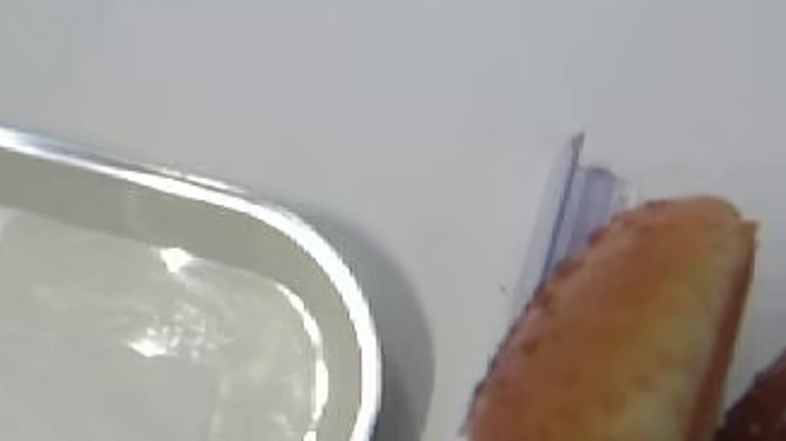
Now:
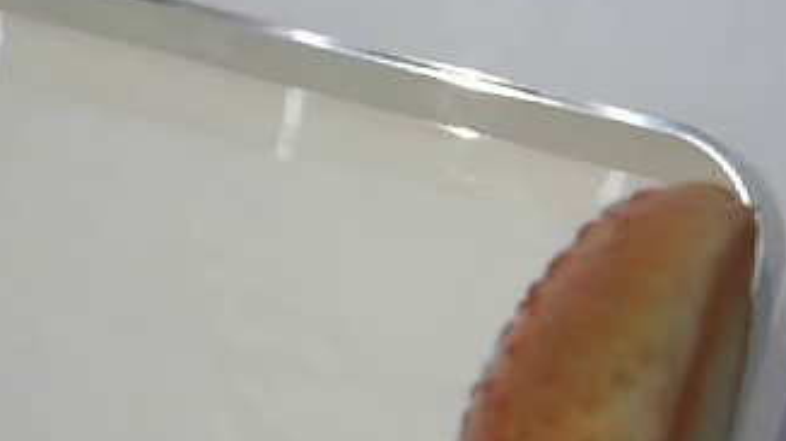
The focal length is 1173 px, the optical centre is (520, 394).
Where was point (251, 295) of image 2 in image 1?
out of view
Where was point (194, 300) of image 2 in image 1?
out of view
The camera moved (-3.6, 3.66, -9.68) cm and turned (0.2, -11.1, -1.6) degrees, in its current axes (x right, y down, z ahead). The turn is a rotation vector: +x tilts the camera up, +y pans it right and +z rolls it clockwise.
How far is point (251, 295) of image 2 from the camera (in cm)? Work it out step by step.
Same point in image 1: out of view, so can't triangulate
Estimated depth ≈ 31.5 cm
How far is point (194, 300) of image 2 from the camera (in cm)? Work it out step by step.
Same point in image 1: out of view, so can't triangulate
Estimated depth ≈ 31.8 cm
